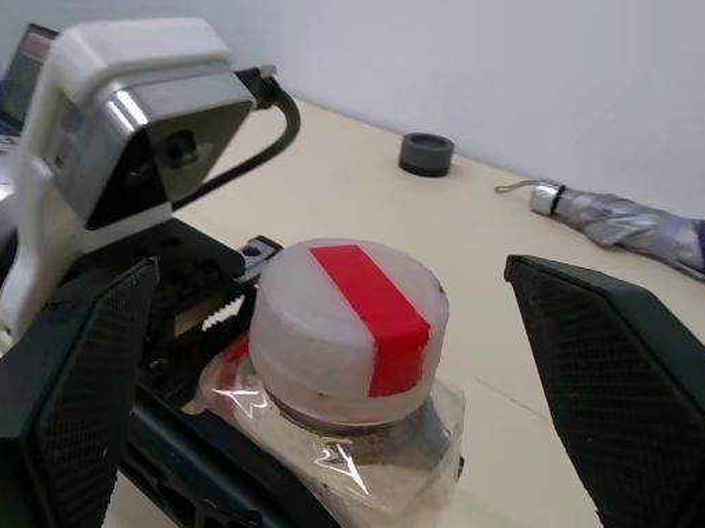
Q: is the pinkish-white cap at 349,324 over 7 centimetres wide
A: no
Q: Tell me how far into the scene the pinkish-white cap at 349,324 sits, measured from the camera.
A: roughly 9.6 centimetres
